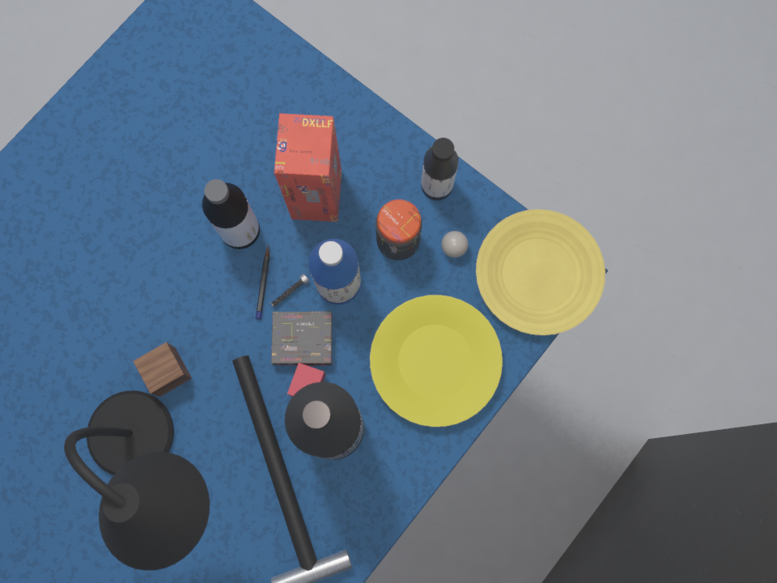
Compute the depth of the plate located at <435, 360> in camera coordinates. No need to be exact.
Answer: 1.3 metres
In the actual world, the plate located at <435, 360> is how far from the box located at <308, 166>? No need to be exact.
Answer: 0.3 metres
To pick up the plate located at <435, 360>, how wide is it across? No need to be exact.
Answer: 0.2 metres
